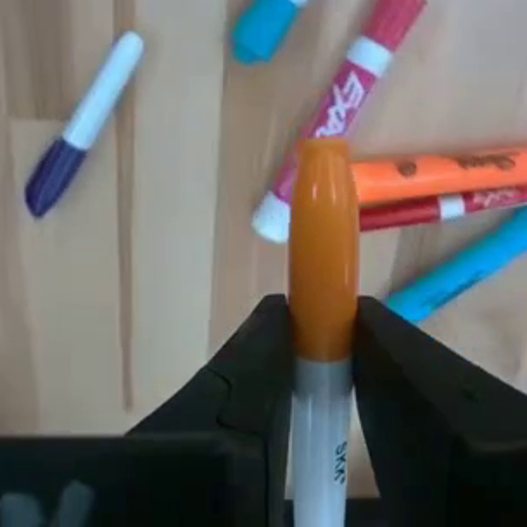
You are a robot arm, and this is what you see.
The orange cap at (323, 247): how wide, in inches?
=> About 0.4in
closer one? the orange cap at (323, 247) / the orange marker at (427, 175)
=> The orange cap
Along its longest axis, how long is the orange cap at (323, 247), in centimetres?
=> About 3.7cm
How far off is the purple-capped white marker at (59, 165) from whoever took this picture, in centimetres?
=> About 23.1cm
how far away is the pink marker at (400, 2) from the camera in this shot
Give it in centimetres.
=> About 21.5cm
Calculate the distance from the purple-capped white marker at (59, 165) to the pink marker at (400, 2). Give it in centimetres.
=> About 15.1cm
